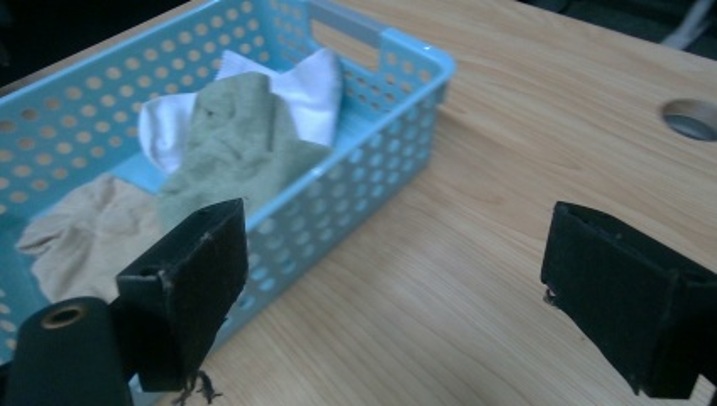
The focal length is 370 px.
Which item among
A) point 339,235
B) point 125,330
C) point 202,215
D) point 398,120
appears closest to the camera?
point 125,330

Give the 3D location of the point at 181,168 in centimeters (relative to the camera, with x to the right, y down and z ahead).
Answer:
(-12.1, -2.4, 25.3)

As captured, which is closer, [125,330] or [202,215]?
[125,330]

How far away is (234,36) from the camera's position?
0.319 meters

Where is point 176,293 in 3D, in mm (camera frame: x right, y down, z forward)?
(-31, 16, 63)

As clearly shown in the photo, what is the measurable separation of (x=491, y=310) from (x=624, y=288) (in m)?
0.152

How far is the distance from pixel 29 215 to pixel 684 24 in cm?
177.6

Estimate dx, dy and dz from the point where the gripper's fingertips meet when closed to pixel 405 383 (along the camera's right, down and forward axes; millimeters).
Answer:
(16, 89, 81)

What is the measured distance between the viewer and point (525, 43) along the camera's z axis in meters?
0.364

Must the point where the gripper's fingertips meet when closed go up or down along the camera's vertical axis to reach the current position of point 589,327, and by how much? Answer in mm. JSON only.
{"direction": "down", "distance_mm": 20}

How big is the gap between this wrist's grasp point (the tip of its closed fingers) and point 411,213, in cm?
14.6

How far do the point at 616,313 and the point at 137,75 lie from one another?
0.328 metres

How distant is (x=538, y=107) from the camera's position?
1.009ft

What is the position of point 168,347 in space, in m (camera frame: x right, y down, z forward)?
(-0.033, 0.025, 0.064)

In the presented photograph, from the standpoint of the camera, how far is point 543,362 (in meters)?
0.193

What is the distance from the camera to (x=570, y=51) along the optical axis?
34.9cm

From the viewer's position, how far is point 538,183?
0.261 meters

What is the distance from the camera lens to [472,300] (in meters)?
0.215

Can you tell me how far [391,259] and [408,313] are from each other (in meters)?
0.036

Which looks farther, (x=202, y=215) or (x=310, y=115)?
(x=310, y=115)

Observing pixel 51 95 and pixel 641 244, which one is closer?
pixel 641 244

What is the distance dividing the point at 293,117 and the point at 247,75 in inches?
1.80

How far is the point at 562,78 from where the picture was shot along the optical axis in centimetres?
32.6

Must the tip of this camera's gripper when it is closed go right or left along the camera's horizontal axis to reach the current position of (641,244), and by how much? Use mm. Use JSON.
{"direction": "right", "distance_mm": 46}

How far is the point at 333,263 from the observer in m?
0.238

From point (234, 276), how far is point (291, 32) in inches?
11.24

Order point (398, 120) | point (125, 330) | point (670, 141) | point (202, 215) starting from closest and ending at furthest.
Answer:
1. point (125, 330)
2. point (202, 215)
3. point (398, 120)
4. point (670, 141)
